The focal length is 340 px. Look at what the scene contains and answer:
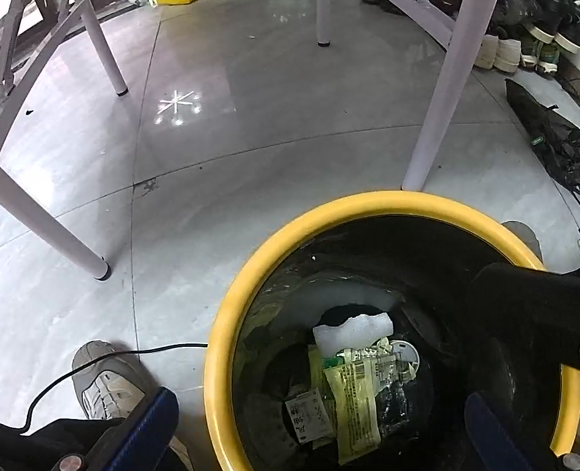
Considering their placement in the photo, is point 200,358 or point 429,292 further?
point 200,358

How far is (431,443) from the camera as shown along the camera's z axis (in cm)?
30.2

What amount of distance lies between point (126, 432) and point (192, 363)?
353mm

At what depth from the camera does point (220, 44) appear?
0.769 metres

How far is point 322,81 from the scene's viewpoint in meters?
0.653

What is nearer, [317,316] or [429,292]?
[429,292]

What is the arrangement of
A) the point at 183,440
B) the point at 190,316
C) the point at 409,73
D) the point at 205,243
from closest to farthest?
the point at 183,440
the point at 190,316
the point at 205,243
the point at 409,73

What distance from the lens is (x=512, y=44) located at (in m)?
0.618

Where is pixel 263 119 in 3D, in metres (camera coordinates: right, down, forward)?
(-0.051, -0.216, 0.599)

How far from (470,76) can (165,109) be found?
695 millimetres

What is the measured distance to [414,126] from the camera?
0.578 metres

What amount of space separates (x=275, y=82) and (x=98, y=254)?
468 mm

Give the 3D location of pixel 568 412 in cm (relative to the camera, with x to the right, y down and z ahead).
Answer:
(16.9, 9.9, 13.1)

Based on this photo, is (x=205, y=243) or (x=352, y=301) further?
(x=205, y=243)

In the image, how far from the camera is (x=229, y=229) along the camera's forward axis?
1.600ft

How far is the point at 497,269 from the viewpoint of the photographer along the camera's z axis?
2.76 inches

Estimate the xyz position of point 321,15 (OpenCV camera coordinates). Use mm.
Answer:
(58, -519, 664)

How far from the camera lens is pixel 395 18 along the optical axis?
0.831m

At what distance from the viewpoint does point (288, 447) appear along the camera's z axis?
0.302 meters

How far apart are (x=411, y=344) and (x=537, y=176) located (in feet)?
1.458

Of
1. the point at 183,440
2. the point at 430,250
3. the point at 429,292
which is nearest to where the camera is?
the point at 430,250

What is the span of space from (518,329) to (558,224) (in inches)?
23.27

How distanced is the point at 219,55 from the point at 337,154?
44.5 cm
